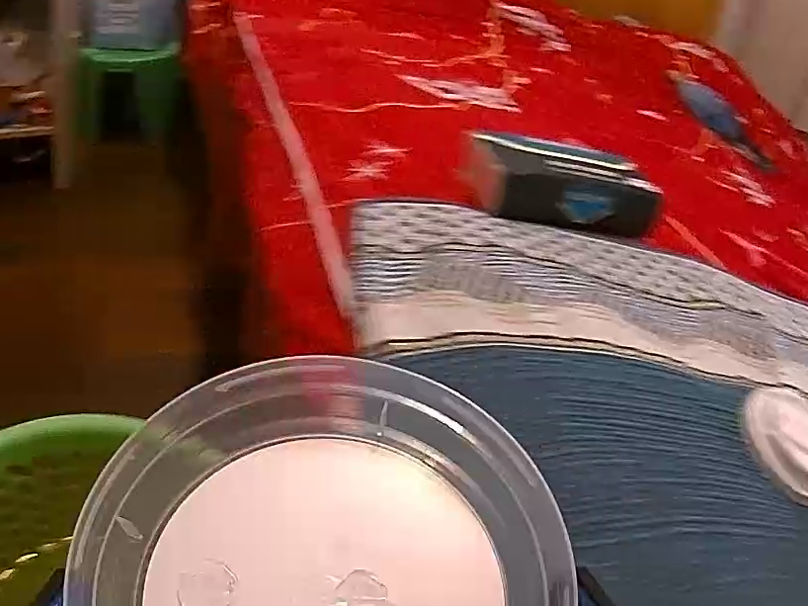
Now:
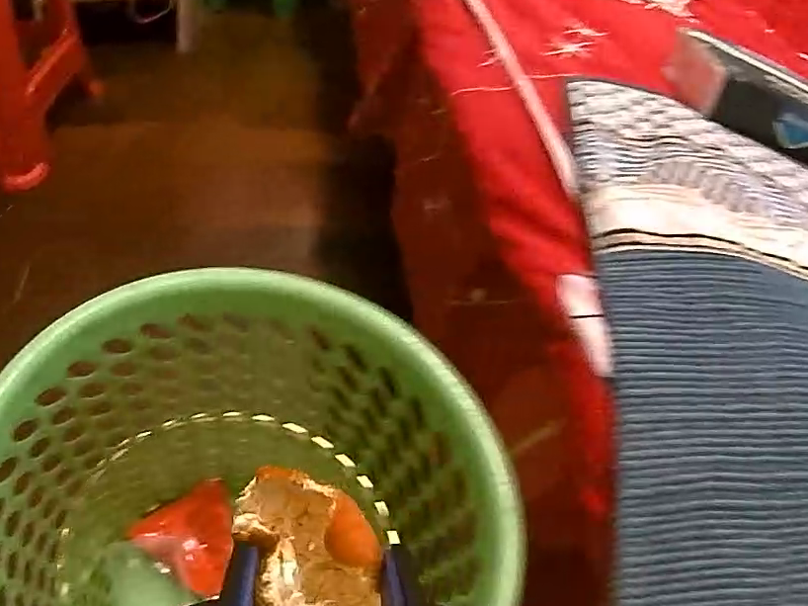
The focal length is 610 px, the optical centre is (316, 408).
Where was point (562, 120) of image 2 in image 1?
[347, 245]
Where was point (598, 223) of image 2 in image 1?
[363, 339]
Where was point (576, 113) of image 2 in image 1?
[357, 237]
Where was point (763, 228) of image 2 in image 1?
[530, 312]
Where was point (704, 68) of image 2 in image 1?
[484, 169]
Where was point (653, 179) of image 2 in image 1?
[421, 288]
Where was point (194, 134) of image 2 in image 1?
[73, 271]
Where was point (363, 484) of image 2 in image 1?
hidden
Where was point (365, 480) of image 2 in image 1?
hidden
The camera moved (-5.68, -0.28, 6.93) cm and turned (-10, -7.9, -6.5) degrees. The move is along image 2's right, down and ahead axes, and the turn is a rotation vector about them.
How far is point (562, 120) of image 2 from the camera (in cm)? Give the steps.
In image 1: (347, 245)
Lens distortion: too large to triangulate
Estimated depth ~ 33.6 cm
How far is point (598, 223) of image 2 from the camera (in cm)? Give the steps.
In image 1: (363, 339)
Lens distortion: too large to triangulate
Estimated depth ~ 28.4 cm
